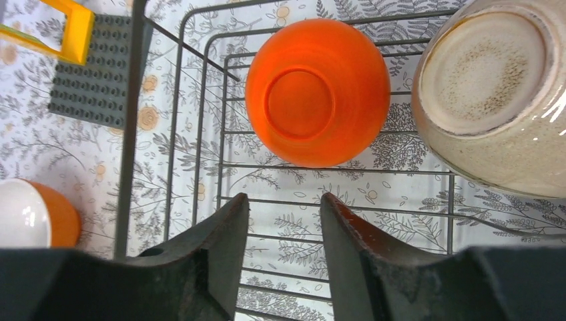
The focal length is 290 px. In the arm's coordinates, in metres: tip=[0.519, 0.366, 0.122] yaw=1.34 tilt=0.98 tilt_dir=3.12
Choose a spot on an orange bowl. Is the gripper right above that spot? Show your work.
Orange bowl: at (317, 83)
Going straight down, the gripper lands at: (324, 193)
Offset right in the picture ≈ 0.013 m (measured parallel to the ground, though from here the point appears left of the landing spot)
Offset up in the picture ≈ 0.069 m
Picture right, in the arm's axes = (cos(yaw), sin(yaw)) = (cos(1.34), sin(1.34)) = (0.229, 0.973)
Picture up, in the arm's axes = (-sin(yaw), cos(yaw)) = (-0.973, 0.229)
Move = offset right × picture right + offset up × picture up = 0.013 × (0.229, 0.973) + 0.069 × (-0.973, 0.229) = (-0.064, 0.028) m
New position = tip + move = (0.519, 0.366) + (-0.064, 0.028) = (0.455, 0.394) m
Distance to move = √((-0.064)² + 0.028²) = 0.070 m
Lined up (within 0.02 m)? 0.070 ≥ 0.02, so no
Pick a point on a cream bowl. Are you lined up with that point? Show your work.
Cream bowl: at (488, 103)
Going straight down, the gripper lands at: (324, 193)
Offset right in the picture ≈ 0.096 m
Offset up in the picture ≈ 0.043 m
Picture right, in the arm's axes = (cos(yaw), sin(yaw)) = (cos(1.34), sin(1.34)) = (0.229, 0.973)
Picture up, in the arm's axes = (-sin(yaw), cos(yaw)) = (-0.973, 0.229)
Move = offset right × picture right + offset up × picture up = 0.096 × (0.229, 0.973) + 0.043 × (-0.973, 0.229) = (-0.020, 0.103) m
New position = tip + move = (0.519, 0.366) + (-0.020, 0.103) = (0.499, 0.469) m
Distance to move = √((-0.020)² + 0.103²) = 0.105 m
Lined up (within 0.02 m)? 0.105 ≥ 0.02, so no
